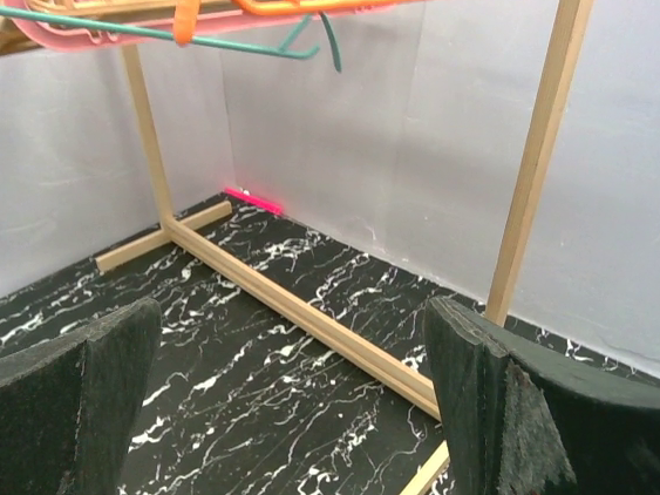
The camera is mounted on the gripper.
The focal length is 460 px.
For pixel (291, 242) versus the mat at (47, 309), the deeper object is pixel (291, 242).
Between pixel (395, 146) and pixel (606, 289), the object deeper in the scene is pixel (395, 146).
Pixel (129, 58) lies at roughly 26.1 inches from the camera.
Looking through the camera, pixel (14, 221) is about 27.6 inches away.
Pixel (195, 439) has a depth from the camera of 19.6 inches.
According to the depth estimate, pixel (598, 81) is 19.9 inches from the camera.
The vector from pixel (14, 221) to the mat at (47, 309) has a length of 6.0 inches.
